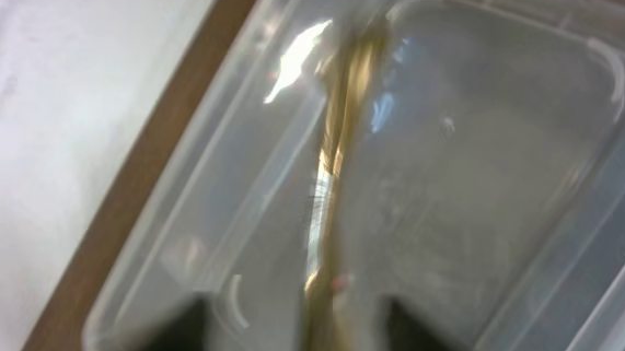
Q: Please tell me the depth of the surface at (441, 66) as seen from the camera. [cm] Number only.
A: 24.3
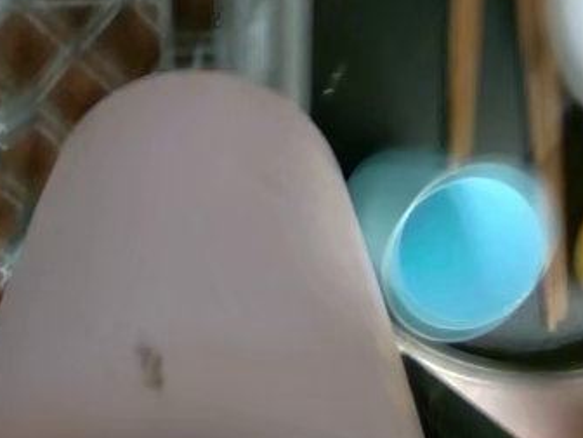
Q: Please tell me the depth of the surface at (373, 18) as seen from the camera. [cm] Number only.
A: 30.8
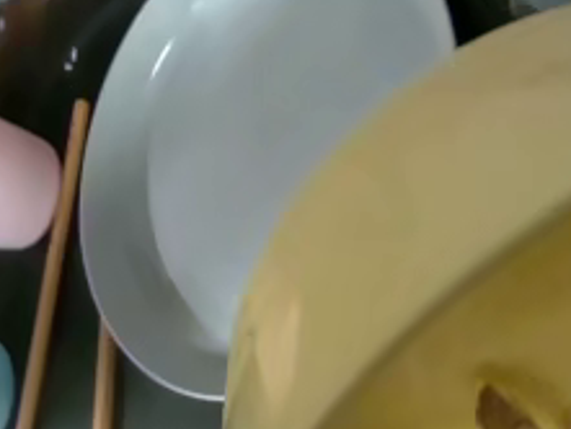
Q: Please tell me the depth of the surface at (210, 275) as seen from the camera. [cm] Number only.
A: 33.0
